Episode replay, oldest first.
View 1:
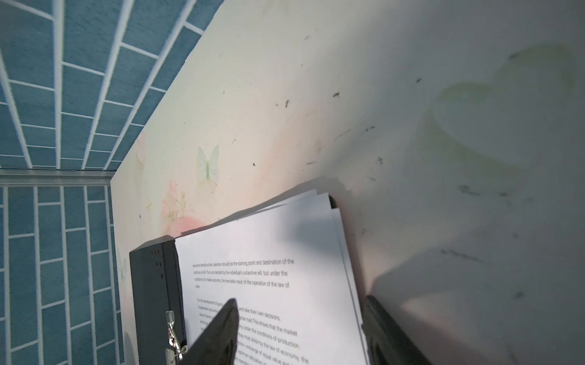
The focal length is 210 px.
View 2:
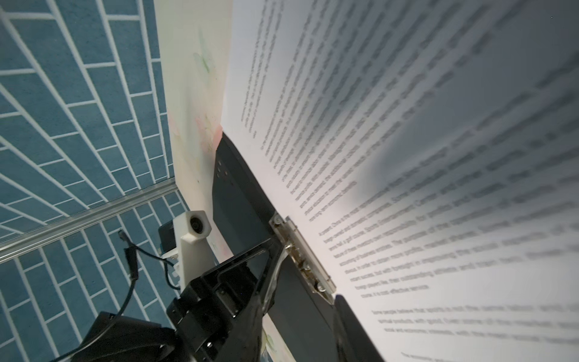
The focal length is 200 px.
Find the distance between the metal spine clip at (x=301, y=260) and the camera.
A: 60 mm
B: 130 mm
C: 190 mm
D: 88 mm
C
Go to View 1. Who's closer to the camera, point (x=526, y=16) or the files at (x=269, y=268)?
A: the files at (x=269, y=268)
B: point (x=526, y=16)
B
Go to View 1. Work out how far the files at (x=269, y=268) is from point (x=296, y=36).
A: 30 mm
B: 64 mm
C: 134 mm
C
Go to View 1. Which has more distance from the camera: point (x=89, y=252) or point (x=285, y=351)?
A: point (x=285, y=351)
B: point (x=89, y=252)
B
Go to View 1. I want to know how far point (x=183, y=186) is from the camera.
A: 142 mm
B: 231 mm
B
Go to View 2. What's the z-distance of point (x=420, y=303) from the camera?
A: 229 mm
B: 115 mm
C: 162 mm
B
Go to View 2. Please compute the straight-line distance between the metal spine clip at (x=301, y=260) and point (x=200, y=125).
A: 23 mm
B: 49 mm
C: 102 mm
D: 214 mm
D
